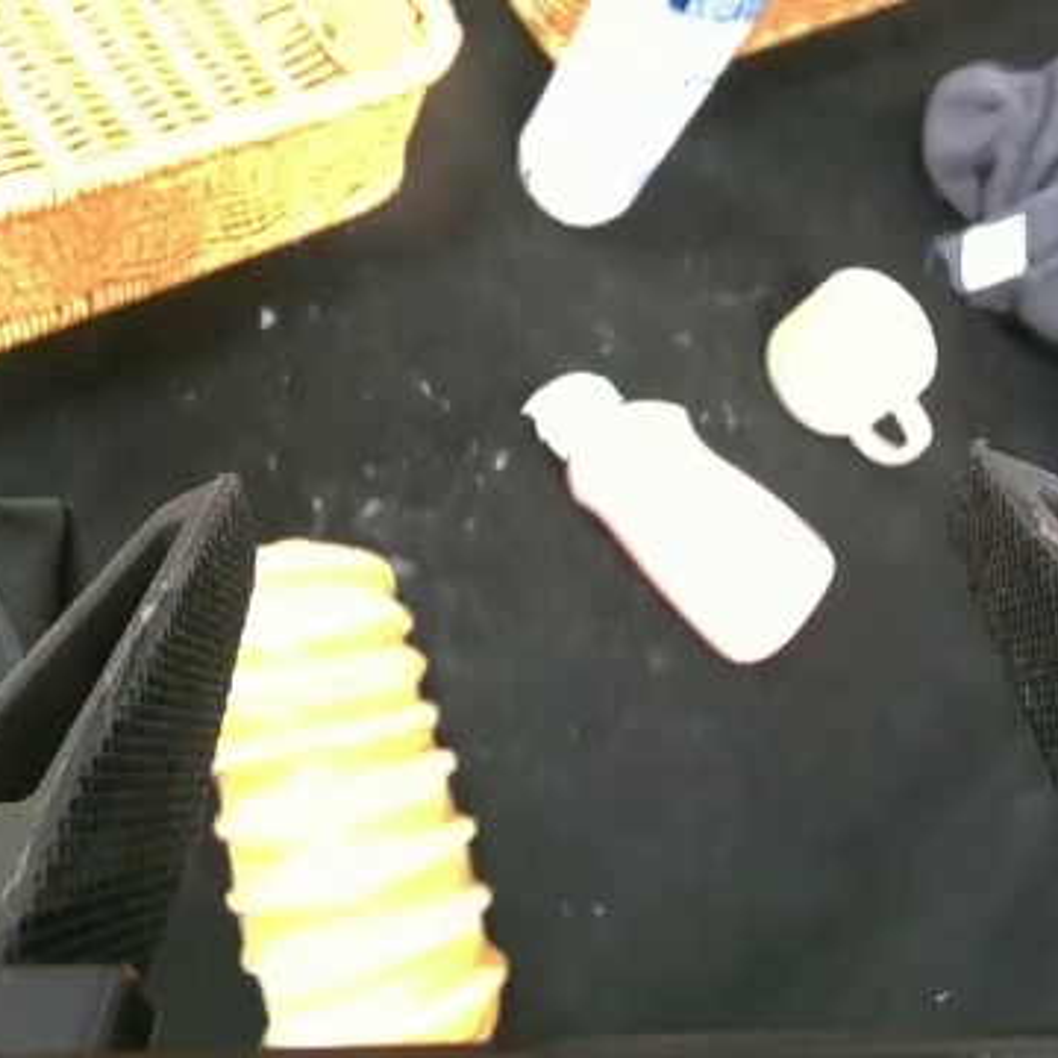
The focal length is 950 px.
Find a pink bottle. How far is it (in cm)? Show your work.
Pixel: (697, 542)
Edge pixels: (555, 381), (801, 626)
Span in the image = sqrt((801 - 555)^2 + (626 - 381)^2) = 347 px
Actual span ≈ 11.7 cm
Distance = focal length * actual span / span in the image = 950 * 11.7 / 347 = 32.0 cm
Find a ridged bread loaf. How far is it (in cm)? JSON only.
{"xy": [351, 794], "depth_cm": 23.8}
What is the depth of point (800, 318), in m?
0.372
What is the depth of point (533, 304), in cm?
35.8
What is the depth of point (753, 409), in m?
0.379
